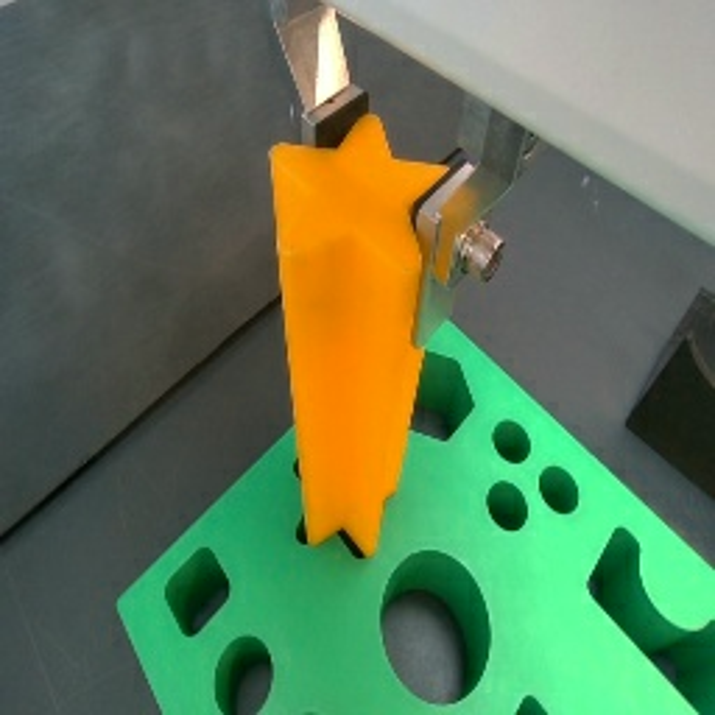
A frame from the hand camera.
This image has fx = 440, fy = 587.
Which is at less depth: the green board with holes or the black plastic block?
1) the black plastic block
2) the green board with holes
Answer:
2) the green board with holes
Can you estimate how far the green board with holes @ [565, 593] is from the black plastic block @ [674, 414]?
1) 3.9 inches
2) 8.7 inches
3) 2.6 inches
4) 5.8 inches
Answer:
4) 5.8 inches
